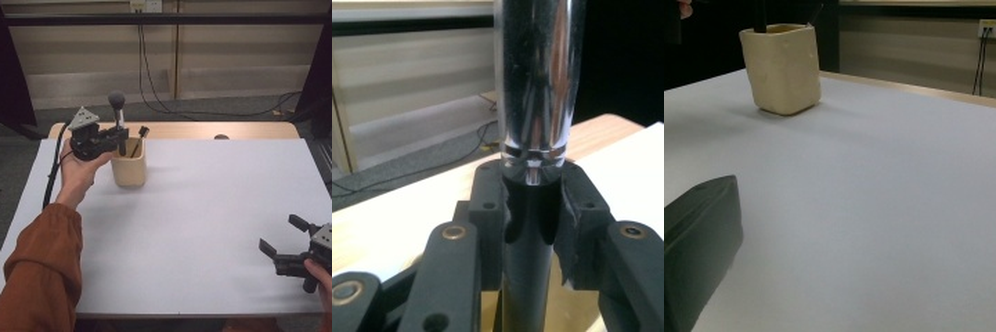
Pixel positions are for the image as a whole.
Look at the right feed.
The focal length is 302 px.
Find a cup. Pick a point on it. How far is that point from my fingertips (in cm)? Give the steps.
Where the fingertips would meet: at (882, 183), depth ≈ 11.2 cm
Cup: at (782, 67), depth ≈ 38.1 cm
Ahead = object depth - fingertip depth = 38.1 - 11.2 = 26.9 cm
Right of the fingertips ≈ -10.5 cm
Down from the fingertips ≈ -13.2 cm
Distance = √(ahead² + right² + down²) = √(26.9² + (-10.5)² + (-13.2)²) = 31.8 cm
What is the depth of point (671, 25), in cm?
36.1
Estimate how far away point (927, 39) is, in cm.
147.1
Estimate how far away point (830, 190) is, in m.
0.268
